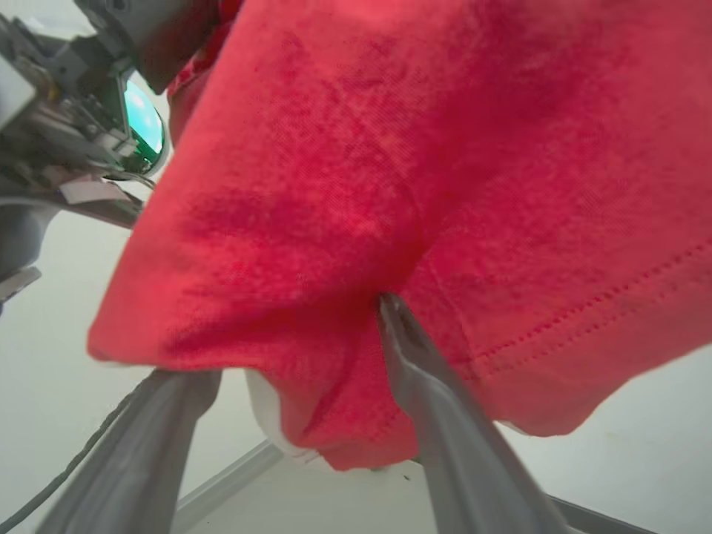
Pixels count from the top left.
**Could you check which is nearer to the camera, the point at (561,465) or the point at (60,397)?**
the point at (60,397)

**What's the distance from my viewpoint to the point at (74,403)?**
536 millimeters

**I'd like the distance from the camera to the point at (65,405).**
528 millimeters

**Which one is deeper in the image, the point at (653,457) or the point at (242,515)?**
the point at (242,515)

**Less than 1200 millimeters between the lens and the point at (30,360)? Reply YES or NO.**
YES

